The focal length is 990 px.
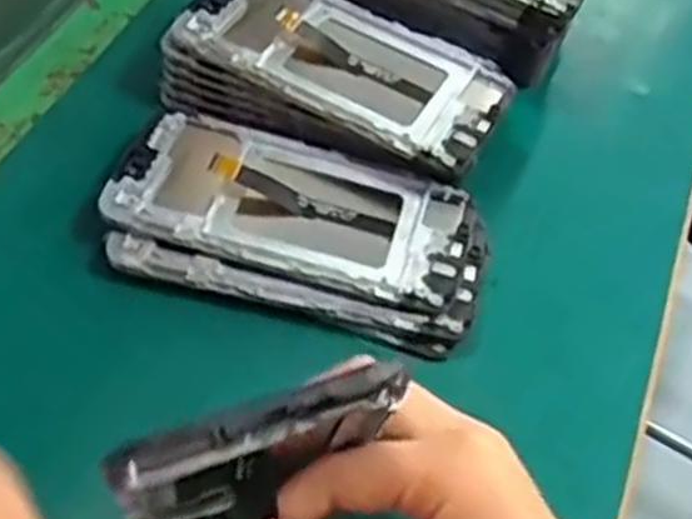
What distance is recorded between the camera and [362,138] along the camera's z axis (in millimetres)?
458

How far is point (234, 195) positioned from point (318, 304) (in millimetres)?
65

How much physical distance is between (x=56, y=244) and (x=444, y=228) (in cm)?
17.4

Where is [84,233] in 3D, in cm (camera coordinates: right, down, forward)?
(-11.8, -1.2, 44.3)

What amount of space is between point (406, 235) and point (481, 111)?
7.3cm

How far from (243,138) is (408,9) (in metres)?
0.124

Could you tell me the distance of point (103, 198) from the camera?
43.1 centimetres

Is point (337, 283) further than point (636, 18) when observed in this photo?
No

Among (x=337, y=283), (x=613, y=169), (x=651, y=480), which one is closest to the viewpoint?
(x=337, y=283)

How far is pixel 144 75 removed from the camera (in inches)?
20.17

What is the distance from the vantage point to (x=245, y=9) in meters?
0.489

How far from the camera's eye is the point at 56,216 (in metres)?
0.446

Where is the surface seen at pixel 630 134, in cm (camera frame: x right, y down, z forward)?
(19.8, -8.8, 69.1)

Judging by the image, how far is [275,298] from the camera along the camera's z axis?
41.8cm

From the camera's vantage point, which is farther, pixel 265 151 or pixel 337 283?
pixel 265 151

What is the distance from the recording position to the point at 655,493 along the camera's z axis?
4.067 ft

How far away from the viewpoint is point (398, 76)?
475mm

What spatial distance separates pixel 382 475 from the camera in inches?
11.36

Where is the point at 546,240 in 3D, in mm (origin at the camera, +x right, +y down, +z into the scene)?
(158, -16, 792)

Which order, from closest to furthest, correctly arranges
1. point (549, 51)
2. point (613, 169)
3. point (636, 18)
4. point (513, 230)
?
point (549, 51) → point (636, 18) → point (613, 169) → point (513, 230)

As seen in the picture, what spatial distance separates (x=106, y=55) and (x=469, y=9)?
19.3 centimetres

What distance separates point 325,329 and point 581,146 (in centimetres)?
35.4

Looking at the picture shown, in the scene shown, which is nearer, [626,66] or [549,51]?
[549,51]
